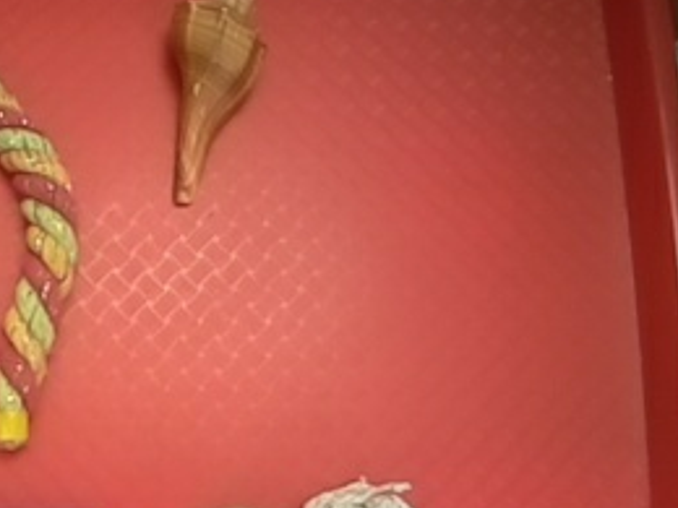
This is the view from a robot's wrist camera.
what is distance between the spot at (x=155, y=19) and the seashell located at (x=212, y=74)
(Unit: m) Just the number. 0.039
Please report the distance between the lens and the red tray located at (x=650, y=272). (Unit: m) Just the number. 0.347
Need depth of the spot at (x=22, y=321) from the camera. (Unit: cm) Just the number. 28.0
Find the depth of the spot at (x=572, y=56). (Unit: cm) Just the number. 37.2
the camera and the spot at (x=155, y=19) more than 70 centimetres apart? No.
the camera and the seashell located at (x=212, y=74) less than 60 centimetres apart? Yes.
